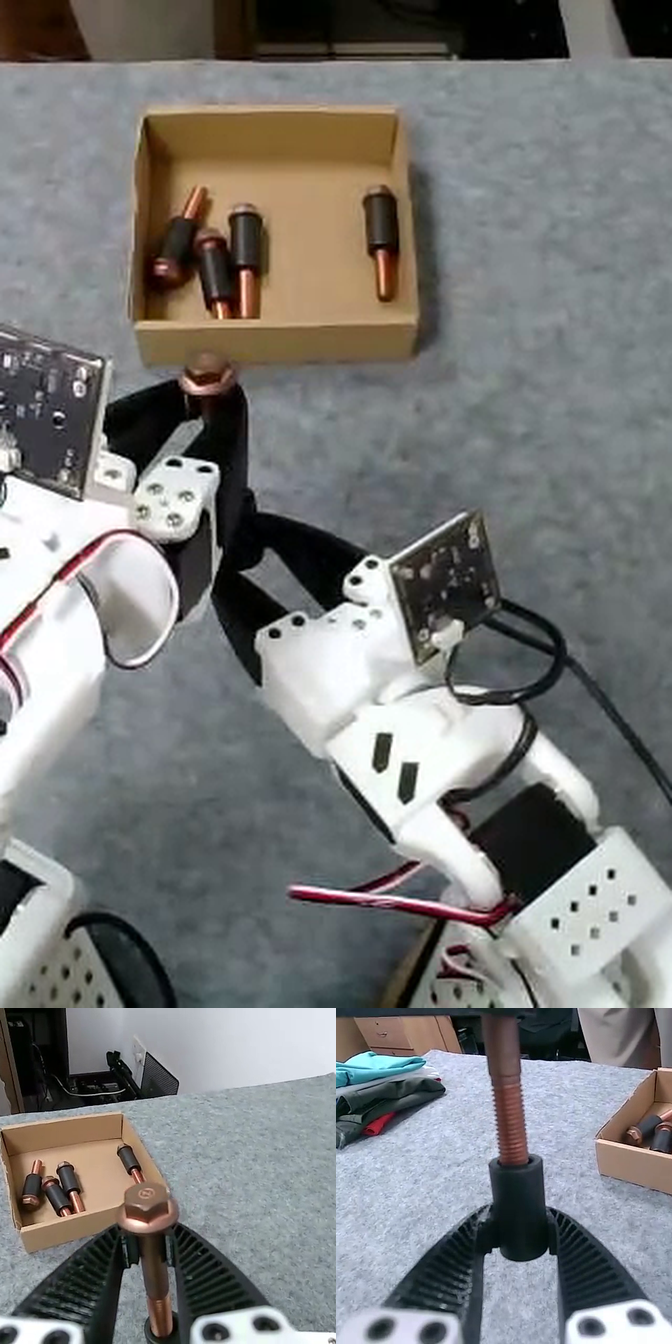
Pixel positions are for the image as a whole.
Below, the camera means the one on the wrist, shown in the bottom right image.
the black sleeve near (518,1207) est. width: 0.8 inches
